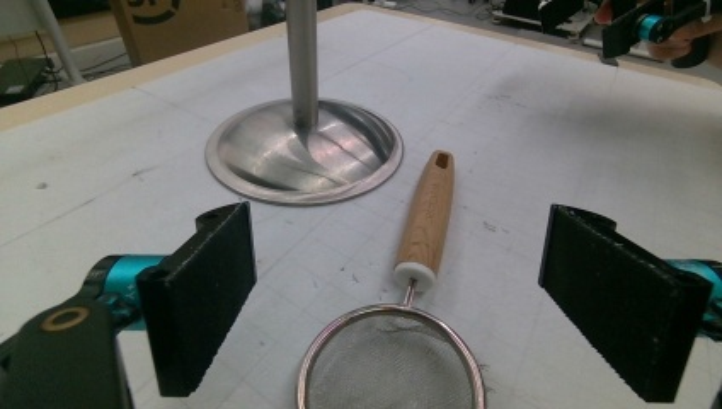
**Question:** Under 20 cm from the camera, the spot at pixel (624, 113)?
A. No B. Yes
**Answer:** A.

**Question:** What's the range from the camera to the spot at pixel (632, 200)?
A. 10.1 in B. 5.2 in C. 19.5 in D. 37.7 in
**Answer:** A.

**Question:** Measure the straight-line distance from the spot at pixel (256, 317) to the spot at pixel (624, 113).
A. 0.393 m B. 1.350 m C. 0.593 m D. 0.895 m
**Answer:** A.

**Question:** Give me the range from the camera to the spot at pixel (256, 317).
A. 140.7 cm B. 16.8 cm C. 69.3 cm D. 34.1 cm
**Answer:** B.

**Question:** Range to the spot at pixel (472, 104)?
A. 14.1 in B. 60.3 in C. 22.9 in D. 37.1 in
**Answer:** A.

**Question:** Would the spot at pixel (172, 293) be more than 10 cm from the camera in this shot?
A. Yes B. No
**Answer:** B.

